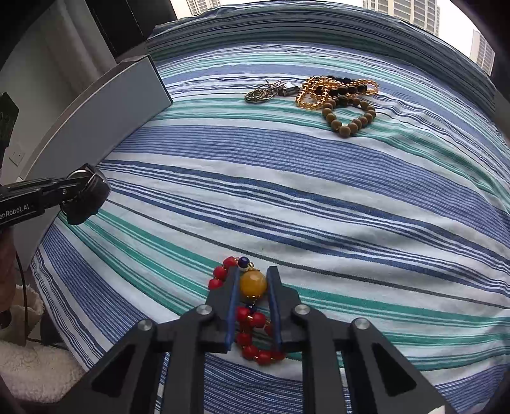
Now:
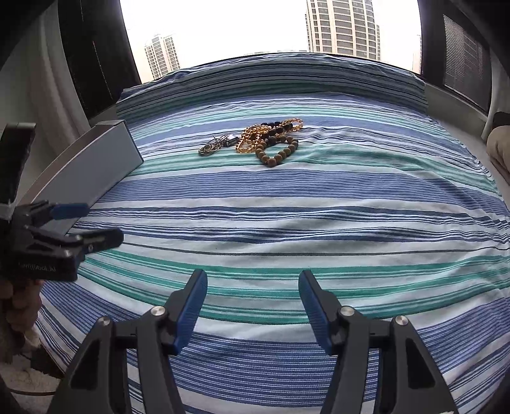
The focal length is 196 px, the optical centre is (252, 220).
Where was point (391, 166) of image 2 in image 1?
[469, 178]
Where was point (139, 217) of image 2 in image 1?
[160, 178]
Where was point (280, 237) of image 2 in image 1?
[348, 249]
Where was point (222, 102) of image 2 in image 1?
[274, 43]
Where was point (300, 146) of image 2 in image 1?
[376, 118]
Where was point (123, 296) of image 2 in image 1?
[135, 289]
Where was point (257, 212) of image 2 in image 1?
[323, 203]
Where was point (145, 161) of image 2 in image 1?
[175, 103]
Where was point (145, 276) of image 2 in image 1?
[162, 269]
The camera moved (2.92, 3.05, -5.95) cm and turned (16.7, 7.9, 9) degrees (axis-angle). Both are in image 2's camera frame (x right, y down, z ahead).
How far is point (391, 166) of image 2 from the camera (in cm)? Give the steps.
In image 1: (469, 178)
Lens distortion: too large to triangulate
Depth ≈ 22.2 cm
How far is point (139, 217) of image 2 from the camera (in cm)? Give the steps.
In image 1: (160, 178)
Lens distortion: too large to triangulate
Depth ≈ 23.0 cm
